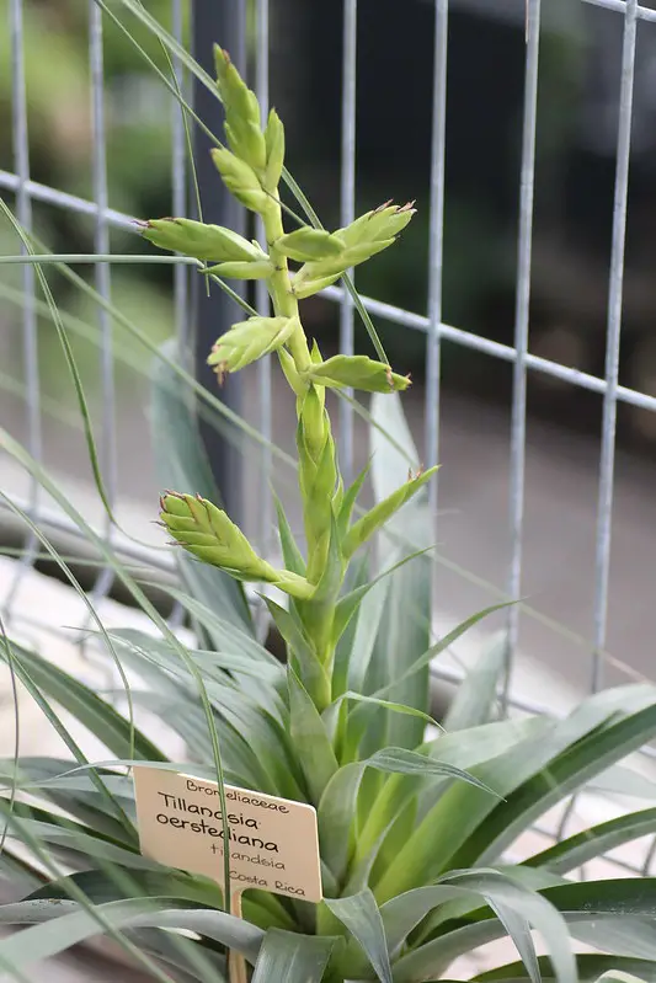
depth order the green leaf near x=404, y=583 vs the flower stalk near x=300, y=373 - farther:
green leaf
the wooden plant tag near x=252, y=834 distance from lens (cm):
111
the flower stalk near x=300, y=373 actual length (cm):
31
